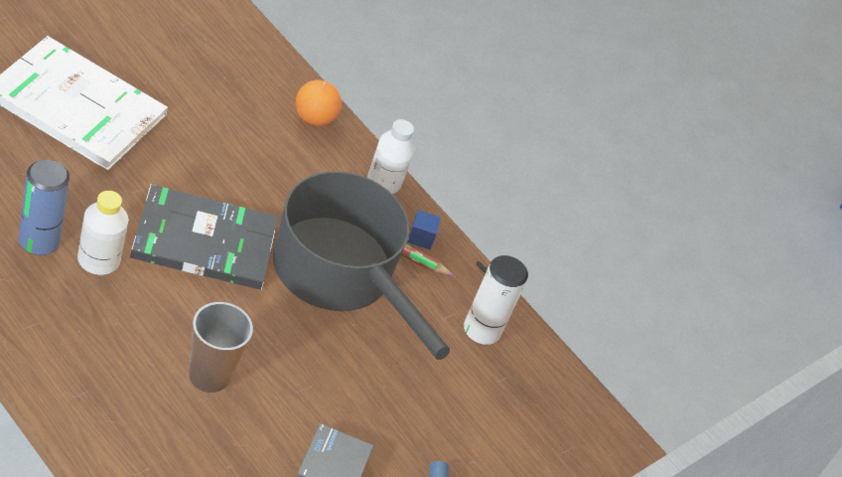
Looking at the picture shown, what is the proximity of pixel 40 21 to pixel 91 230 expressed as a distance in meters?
0.474

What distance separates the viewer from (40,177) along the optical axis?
2172 mm

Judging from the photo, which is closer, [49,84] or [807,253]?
[49,84]

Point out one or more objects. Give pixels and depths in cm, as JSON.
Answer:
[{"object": "can", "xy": [495, 299], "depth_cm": 228.1}, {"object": "marker", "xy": [424, 260], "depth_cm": 240.7}]

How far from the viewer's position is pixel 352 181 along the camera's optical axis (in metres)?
2.376

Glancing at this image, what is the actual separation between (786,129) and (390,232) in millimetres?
2044

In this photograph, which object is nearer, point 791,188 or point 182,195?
point 182,195

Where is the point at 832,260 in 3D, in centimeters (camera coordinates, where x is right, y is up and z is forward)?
(93.1, -5.1, 393.2)

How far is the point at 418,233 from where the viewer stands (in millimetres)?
2424

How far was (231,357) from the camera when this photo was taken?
2.127 meters

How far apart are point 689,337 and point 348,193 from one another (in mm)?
1462

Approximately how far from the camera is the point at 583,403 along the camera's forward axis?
2.332 metres

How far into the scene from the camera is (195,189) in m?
2.406

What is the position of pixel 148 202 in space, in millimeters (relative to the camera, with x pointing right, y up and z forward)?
(-368, 49, 2348)

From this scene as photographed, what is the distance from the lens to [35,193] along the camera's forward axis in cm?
217.3

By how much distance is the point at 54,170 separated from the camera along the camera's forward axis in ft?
7.170

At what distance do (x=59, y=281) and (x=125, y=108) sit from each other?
1.046 ft

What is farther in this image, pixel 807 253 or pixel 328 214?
pixel 807 253
